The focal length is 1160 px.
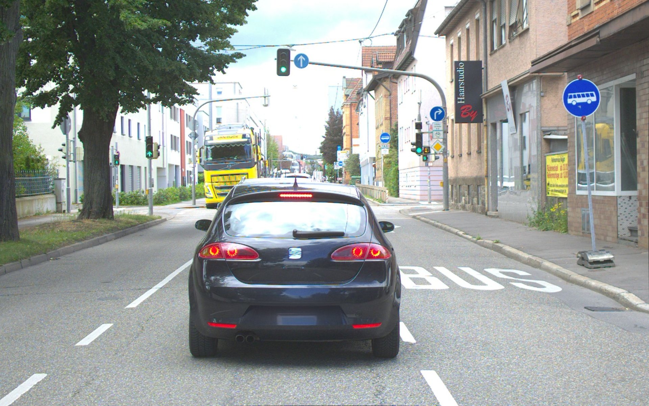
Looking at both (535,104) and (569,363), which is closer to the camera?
(569,363)

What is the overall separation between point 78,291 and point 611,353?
28.5ft

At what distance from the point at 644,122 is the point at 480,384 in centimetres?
1440

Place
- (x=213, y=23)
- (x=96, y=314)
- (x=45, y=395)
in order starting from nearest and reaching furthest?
(x=45, y=395)
(x=96, y=314)
(x=213, y=23)

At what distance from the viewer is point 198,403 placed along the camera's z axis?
25.8ft

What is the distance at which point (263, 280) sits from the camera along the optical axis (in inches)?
351

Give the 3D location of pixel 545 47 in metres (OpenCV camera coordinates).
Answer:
(5.69, -3.83, 29.48)

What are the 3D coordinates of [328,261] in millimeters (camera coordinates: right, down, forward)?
(43, 479, 8991)

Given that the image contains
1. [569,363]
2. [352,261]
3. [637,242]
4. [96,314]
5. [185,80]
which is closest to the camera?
[352,261]

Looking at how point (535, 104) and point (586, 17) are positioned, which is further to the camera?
point (535, 104)

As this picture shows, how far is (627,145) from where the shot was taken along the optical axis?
2187 centimetres

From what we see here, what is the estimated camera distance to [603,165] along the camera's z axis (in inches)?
934

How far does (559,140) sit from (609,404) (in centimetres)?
2196

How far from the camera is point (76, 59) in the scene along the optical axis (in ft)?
105

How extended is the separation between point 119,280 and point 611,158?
34.7ft

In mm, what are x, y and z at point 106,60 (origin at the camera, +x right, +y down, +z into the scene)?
(-5866, -3732, 31449)

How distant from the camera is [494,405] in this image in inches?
311

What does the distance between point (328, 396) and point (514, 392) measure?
4.47 ft

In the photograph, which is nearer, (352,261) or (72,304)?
(352,261)

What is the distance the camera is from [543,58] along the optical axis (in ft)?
98.0

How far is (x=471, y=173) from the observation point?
43905mm

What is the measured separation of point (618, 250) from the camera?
20.9 m

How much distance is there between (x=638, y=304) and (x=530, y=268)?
5.88 m
